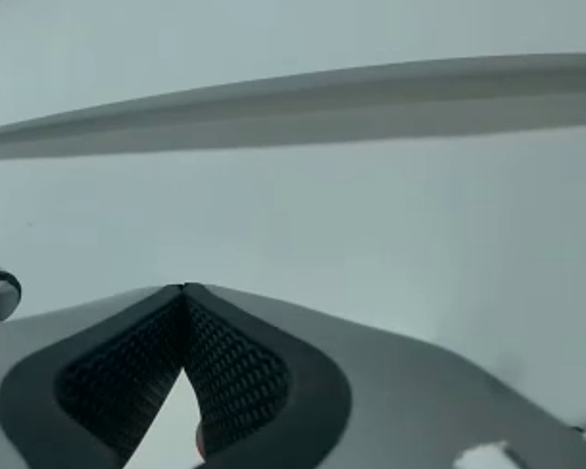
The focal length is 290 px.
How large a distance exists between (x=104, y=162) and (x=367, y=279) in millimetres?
1018

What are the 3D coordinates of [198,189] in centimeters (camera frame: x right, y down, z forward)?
(-30.2, -14.0, 91.2)

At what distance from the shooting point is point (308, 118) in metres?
0.832

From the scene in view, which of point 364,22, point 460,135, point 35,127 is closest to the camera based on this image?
point 364,22

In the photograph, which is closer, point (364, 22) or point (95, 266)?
point (364, 22)

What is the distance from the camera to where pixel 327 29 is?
0.643 metres

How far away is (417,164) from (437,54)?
29.2 cm

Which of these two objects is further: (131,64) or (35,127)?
(35,127)

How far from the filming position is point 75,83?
30.05 inches

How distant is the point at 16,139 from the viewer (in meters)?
1.022

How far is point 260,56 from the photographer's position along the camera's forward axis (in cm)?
67.5

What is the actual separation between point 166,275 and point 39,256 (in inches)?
29.57

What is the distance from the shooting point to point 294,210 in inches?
34.71

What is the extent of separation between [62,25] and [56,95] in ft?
1.134

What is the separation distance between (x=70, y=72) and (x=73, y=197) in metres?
0.543

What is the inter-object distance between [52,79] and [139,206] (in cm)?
67.3

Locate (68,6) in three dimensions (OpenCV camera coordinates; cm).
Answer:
(-91.5, -94.9, 71.8)

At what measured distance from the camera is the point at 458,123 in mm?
778

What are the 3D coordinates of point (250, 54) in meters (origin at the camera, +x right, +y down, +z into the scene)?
(-0.089, -0.475, 0.678)

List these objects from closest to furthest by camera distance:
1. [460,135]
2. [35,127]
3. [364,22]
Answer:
[364,22], [460,135], [35,127]

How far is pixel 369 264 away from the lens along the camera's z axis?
874 mm

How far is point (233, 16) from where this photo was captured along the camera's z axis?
2.173 ft

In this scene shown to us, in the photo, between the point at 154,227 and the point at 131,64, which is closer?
the point at 131,64
